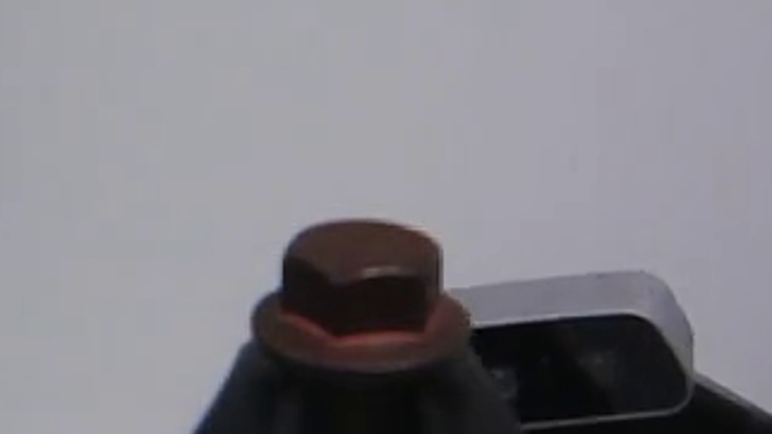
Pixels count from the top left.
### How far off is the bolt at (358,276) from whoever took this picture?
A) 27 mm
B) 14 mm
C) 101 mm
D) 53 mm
C

